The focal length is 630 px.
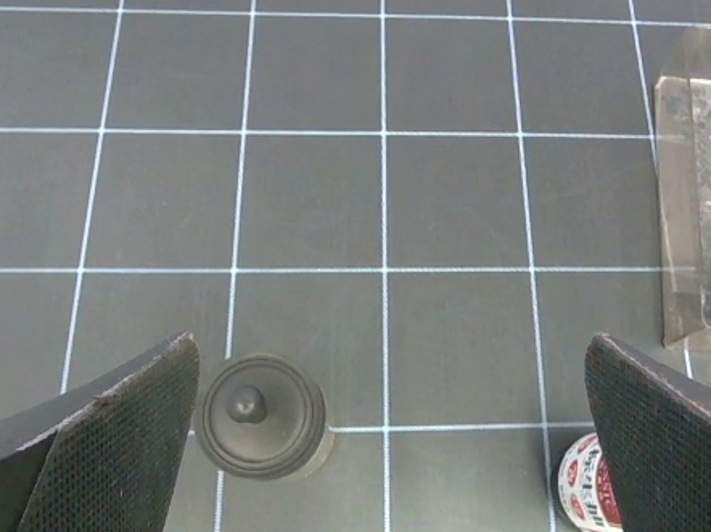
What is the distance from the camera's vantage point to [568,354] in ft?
1.374

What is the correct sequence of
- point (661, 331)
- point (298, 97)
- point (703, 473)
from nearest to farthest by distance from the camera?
point (703, 473) < point (661, 331) < point (298, 97)

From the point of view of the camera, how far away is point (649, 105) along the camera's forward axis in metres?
0.481

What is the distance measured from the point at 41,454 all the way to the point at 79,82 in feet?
1.533

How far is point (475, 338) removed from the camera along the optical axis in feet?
1.390

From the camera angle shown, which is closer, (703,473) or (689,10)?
(703,473)

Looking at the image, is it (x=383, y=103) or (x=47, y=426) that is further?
(x=383, y=103)

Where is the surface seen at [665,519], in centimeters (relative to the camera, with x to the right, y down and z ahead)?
(5.3, 4.3, 10.3)

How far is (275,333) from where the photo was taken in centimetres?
42.7

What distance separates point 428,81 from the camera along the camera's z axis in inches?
19.29

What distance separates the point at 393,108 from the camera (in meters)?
0.482

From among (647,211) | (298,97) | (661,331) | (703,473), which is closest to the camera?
(703,473)

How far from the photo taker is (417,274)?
439 millimetres

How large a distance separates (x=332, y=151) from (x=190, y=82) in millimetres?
123

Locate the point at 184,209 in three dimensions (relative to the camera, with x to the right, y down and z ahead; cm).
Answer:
(-12.0, -4.0, 45.8)

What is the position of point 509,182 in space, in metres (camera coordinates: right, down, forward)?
(0.114, -0.062, 0.461)

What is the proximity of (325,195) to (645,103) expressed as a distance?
0.262 metres

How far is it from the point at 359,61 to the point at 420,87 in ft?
0.172

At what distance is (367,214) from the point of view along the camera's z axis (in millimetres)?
454

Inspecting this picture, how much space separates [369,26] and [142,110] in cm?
18.7

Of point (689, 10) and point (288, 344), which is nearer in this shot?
point (288, 344)

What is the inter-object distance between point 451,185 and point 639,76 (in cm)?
18.5

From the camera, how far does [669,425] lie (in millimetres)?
101
